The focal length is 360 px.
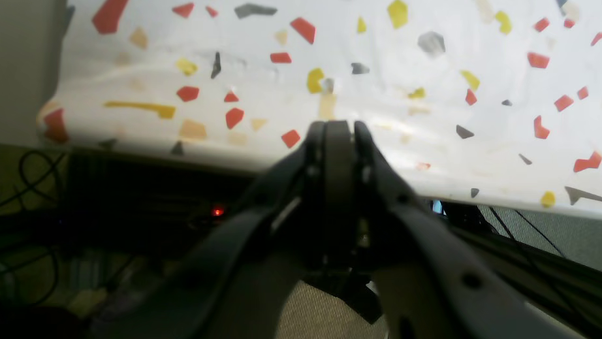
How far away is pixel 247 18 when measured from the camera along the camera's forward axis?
176 millimetres

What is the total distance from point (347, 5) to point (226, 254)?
0.490 feet

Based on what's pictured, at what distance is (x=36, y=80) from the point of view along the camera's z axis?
0.579 feet

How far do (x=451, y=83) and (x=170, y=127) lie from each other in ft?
0.455

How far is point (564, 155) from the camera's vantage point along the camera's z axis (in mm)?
176

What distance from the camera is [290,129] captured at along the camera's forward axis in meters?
0.171

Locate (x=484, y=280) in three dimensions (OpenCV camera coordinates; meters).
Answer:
(0.033, 0.020, 0.061)

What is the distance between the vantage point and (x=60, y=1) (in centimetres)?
17.7

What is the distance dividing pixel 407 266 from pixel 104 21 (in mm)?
169

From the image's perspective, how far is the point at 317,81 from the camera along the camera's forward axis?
0.177 meters

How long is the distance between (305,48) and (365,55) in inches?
1.19

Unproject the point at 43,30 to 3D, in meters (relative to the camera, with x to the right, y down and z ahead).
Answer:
(-0.120, -0.065, 0.177)

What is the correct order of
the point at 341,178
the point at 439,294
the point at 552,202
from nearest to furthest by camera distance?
the point at 439,294
the point at 341,178
the point at 552,202

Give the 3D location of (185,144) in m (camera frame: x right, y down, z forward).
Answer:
(-0.050, -0.011, 0.160)

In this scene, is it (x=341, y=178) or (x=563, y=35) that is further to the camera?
(x=563, y=35)

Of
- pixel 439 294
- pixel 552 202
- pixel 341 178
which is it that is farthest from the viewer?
pixel 552 202

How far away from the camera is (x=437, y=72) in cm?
17.7

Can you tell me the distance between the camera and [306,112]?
17.5 centimetres

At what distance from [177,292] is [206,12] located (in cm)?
14.9

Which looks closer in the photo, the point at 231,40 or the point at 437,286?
the point at 437,286

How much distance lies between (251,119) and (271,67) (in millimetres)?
29

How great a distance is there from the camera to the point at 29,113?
17.7 centimetres

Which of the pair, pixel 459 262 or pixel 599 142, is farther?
pixel 599 142
